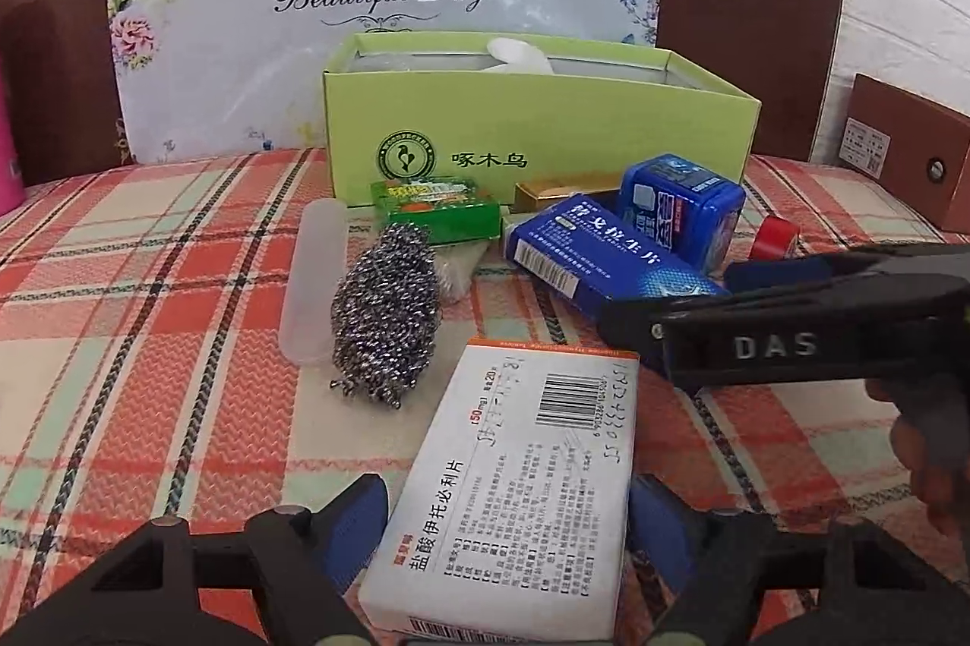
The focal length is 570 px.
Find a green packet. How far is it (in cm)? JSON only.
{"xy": [454, 212], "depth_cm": 27.8}
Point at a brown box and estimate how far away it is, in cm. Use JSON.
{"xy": [931, 157], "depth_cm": 40.8}
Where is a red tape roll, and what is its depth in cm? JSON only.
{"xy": [775, 239], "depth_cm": 27.6}
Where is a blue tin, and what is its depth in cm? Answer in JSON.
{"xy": [682, 205], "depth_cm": 27.2}
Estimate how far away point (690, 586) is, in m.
0.074
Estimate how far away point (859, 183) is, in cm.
47.4
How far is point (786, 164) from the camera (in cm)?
47.5
